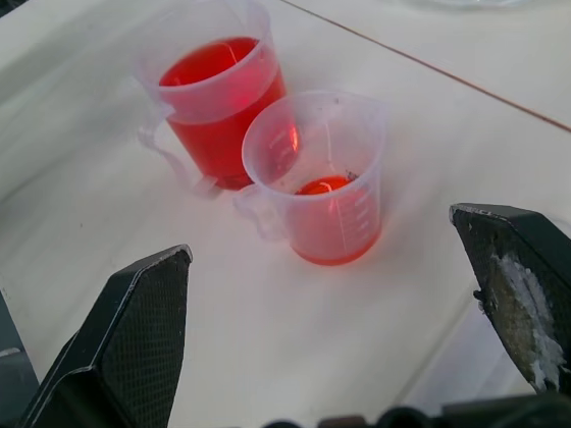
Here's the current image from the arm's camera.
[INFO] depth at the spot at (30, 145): 15.6 in
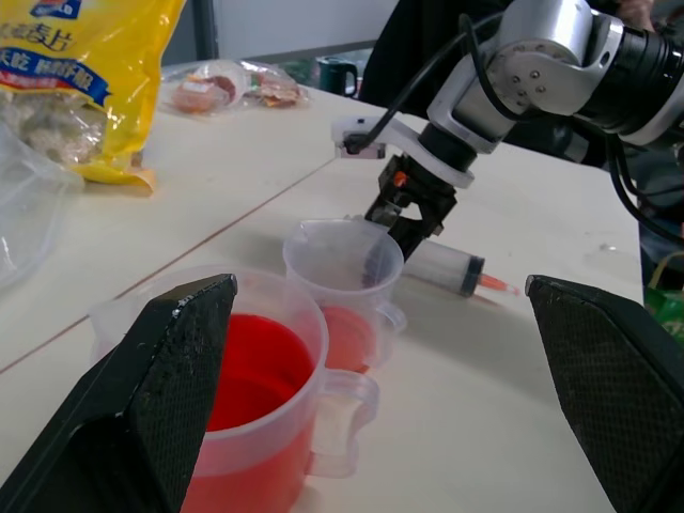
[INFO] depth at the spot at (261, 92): 26.7 in
